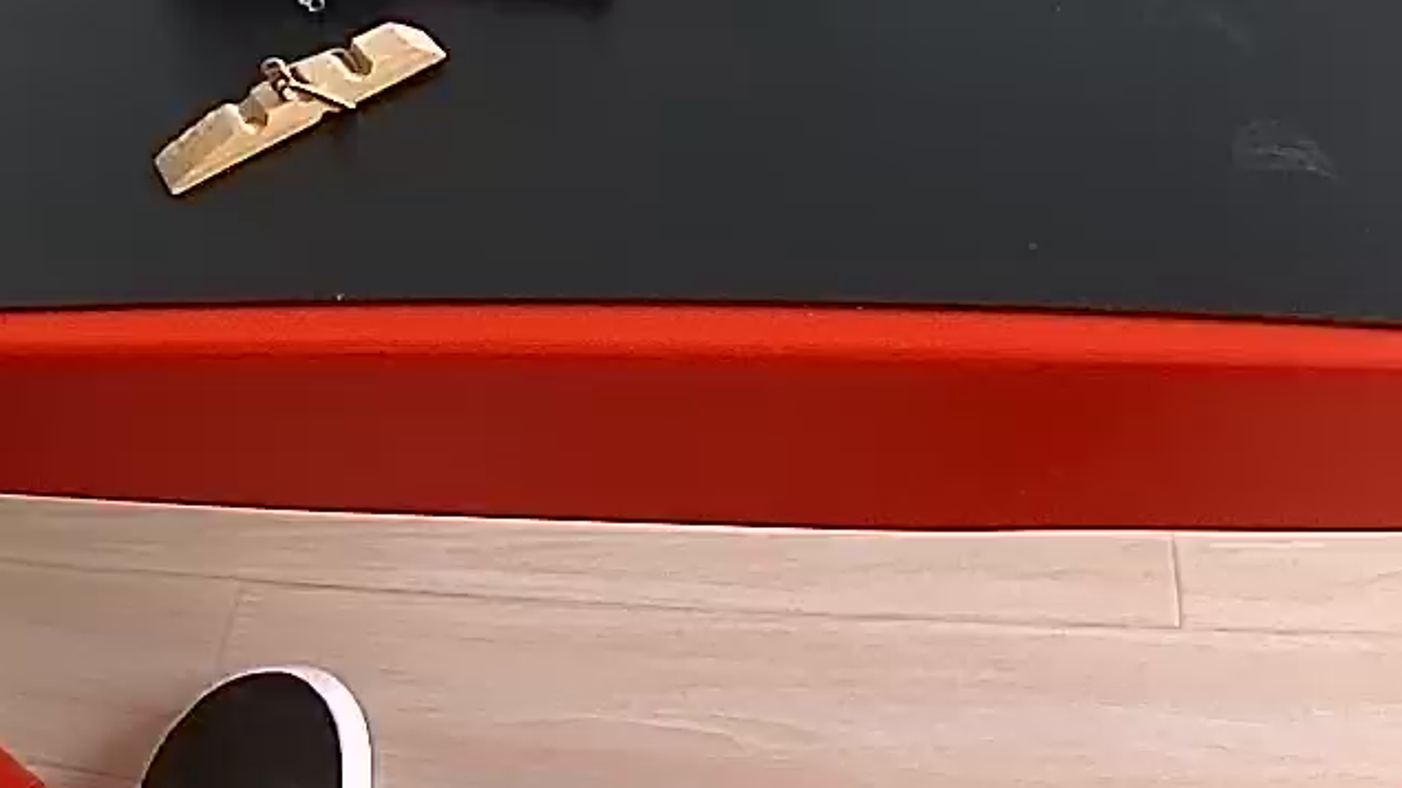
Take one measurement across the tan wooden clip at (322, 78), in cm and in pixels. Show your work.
Actual size ≈ 5.8 cm
Endpoints: (157, 162), (421, 28)
Size in the image = sqrt((421 - 157)^2 + (162 - 28)^2) = 296 px
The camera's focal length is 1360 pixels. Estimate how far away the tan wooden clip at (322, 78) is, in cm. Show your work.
Depth = focal length * actual size / size in the image = 1360 * 5.8 / 296 = 26.6 cm
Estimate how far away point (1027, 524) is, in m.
0.222
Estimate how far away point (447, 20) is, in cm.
26.9
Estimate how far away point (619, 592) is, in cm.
73.5
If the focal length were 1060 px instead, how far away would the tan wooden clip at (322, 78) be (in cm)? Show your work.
Depth = focal length * actual size / size in the image = 1060 * 5.8 / 296 = 20.8 cm
